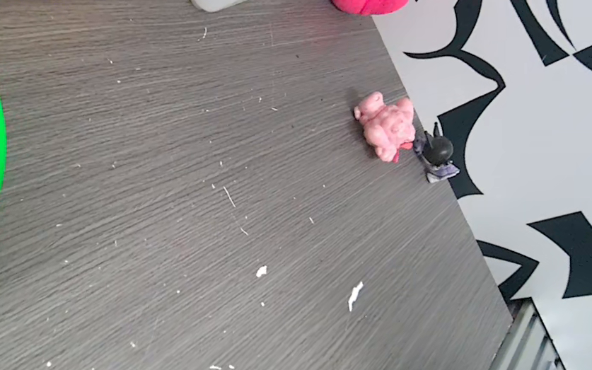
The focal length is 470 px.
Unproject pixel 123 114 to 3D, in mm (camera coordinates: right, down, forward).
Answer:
(-116, -45, 302)

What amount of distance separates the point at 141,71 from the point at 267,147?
0.423 ft

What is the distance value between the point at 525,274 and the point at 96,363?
63.4 cm

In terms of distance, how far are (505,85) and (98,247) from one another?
0.582 m

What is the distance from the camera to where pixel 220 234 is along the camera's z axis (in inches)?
13.33

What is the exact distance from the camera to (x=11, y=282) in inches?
8.42

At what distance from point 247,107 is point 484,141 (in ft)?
1.357

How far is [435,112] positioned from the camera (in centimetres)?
73.6

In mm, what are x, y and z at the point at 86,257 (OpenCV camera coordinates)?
(-119, 39, 251)

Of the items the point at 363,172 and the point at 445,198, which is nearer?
the point at 363,172

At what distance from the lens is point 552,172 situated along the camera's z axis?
685mm

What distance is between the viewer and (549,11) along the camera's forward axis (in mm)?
642

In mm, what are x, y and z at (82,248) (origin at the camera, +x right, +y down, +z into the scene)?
(-121, 34, 250)

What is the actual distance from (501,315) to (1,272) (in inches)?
23.58

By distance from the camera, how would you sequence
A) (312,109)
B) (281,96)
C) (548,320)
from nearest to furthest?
(281,96) → (312,109) → (548,320)

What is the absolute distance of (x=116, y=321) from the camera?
25.4 cm

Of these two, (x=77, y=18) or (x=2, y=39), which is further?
(x=77, y=18)

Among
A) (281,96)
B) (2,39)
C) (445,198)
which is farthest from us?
(445,198)

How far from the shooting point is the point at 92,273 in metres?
0.251

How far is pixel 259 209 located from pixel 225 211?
0.039 metres

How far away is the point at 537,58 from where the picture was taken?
0.660m

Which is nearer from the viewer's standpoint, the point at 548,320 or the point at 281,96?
the point at 281,96

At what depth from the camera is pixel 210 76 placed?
0.384 m
